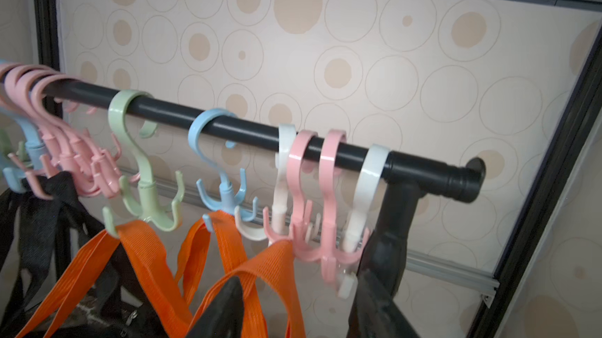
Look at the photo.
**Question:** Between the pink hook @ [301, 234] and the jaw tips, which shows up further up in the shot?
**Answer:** the pink hook @ [301, 234]

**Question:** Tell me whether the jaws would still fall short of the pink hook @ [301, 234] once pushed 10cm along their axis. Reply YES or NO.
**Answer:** NO

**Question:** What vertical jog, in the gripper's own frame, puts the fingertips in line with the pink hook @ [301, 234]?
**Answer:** down: 5.4cm

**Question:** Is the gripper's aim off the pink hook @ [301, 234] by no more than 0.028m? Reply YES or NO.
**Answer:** NO

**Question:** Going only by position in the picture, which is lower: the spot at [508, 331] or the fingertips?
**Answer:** the spot at [508, 331]

